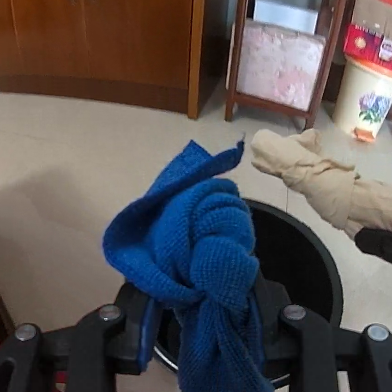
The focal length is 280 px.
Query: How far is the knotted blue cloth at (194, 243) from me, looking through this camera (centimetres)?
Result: approx. 9.4 centimetres
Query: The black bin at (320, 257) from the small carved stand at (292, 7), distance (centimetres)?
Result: approx. 86.6 centimetres
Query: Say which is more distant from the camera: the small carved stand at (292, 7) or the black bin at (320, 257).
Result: the small carved stand
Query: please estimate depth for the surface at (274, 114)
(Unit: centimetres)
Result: approx. 101.6 centimetres
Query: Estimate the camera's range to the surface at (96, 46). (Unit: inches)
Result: approx. 33.2 inches
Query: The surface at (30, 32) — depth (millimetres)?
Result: approx. 836 millimetres
